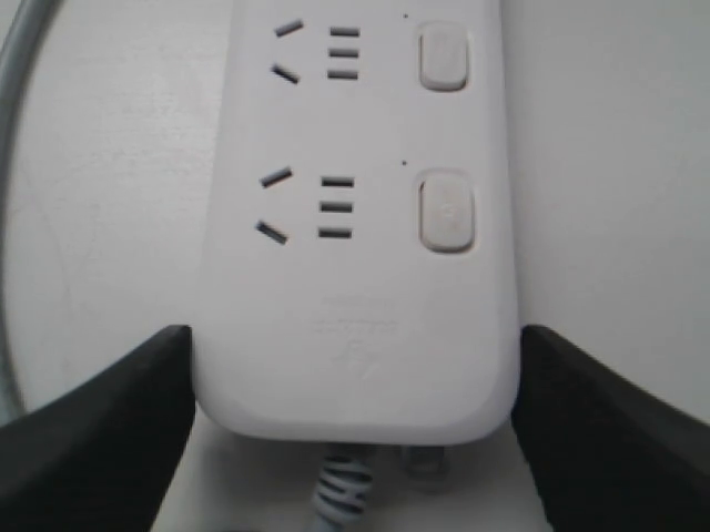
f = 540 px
Input: wrist view, how much up or down to line the jaws with the power strip at pixel (355, 277) (centimeters)?
Output: up: 2.4 centimeters
Input: wrist view, how much up or down to line the jaws with the switches at pixel (445, 211) (centimeters)?
Output: up: 3.5 centimeters
Input: Lateral offset, tool tip to the switches at pixel (445, 211) (centimeters)?
Output: right: 1.9 centimeters
Input: how much to nudge the hand left or right for the power strip at pixel (355, 277)
(in centimeters)
Output: left: 0.1 centimeters
